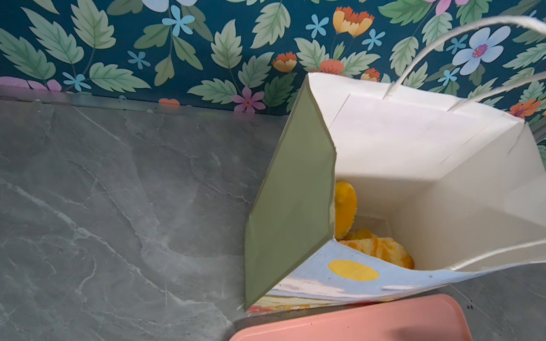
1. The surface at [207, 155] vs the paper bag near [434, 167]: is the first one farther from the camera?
yes
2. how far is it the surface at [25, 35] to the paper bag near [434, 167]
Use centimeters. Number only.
52.8
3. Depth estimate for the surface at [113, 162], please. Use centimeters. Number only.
42.3
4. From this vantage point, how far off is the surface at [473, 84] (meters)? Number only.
0.551
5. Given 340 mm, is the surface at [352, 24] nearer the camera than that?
no
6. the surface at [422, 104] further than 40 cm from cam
no
